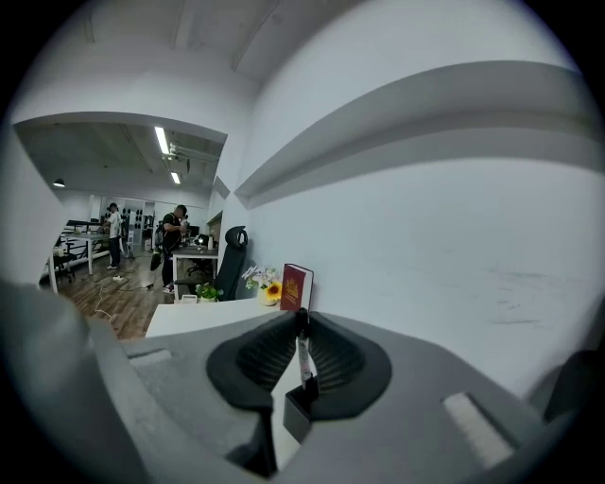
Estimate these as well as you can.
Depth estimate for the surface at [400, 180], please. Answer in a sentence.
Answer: The depth of the surface at [400, 180] is 34.9 cm.
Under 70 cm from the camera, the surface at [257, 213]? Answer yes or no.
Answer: No.
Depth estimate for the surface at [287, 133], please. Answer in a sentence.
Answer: The surface at [287, 133] has a depth from the camera of 54.0 cm.
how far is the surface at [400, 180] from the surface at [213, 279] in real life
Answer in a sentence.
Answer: The 3D distance between the surface at [213, 279] and the surface at [400, 180] comes to 359.4 cm.
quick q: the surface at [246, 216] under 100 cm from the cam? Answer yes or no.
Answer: No.
